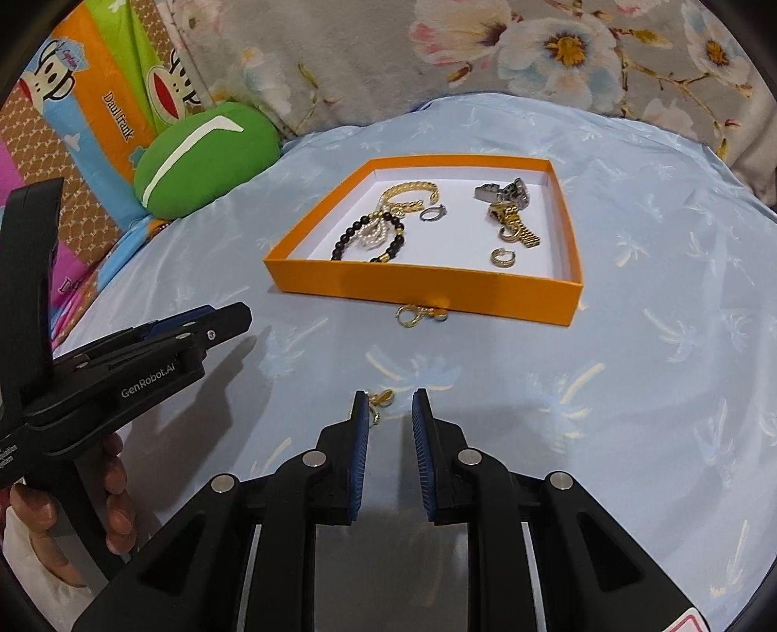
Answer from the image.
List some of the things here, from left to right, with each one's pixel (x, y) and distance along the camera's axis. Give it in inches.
1. green pillow: [195, 162]; 18.0 in
2. gold earring: [384, 399]; 5.7 in
3. black bead bracelet: [396, 244]; 8.8 in
4. gold bracelet: [399, 209]; 10.3 in
5. gold earring: [417, 313]; 7.1 in
6. silver ring: [434, 213]; 10.2 in
7. gold earring: [497, 255]; 7.9 in
8. gold earring: [512, 233]; 8.5 in
9. silver watch: [516, 192]; 9.4 in

